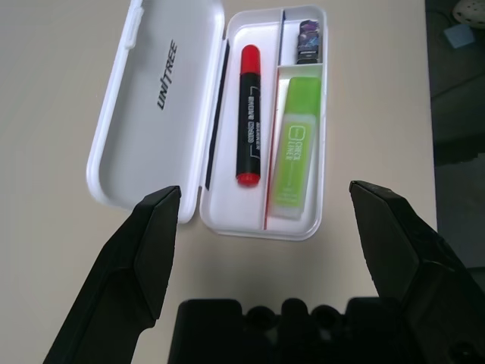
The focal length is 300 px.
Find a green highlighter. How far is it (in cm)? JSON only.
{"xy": [301, 106], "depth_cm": 22.4}
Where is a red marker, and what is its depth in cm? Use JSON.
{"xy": [248, 163], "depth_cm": 21.6}
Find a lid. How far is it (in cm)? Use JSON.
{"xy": [150, 151], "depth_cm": 18.9}
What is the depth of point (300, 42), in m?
0.245
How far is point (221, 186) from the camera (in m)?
0.227
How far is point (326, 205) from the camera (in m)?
0.210
